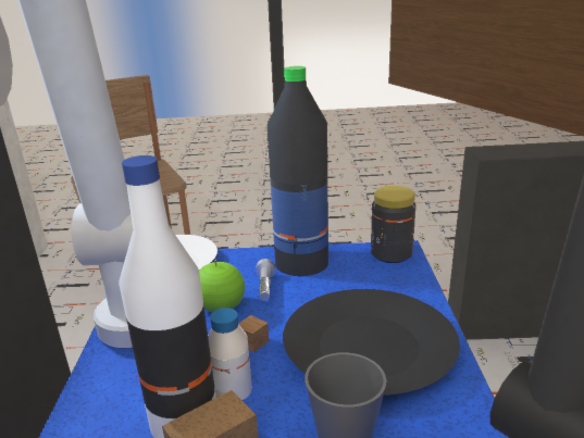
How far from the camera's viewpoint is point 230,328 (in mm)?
590

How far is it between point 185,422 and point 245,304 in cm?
28.7

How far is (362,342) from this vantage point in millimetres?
708

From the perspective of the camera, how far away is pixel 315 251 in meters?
0.861

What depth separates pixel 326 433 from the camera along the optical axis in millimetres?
537

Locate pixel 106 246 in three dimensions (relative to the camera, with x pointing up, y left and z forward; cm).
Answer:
(-3.4, 22.8, 66.4)

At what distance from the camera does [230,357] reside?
59.4 centimetres

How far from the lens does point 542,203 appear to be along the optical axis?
1.811 m

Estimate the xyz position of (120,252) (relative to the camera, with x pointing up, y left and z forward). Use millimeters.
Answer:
(-42, 212, 670)

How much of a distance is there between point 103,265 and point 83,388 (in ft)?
0.500

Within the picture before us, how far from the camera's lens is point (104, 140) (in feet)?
1.990

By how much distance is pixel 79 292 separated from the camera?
2427 mm

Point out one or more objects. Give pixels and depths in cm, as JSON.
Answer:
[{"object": "bolt", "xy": [265, 275], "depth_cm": 83.4}, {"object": "plate", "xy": [376, 335], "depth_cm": 72.1}, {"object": "bottle", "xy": [230, 353], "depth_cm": 59.2}]
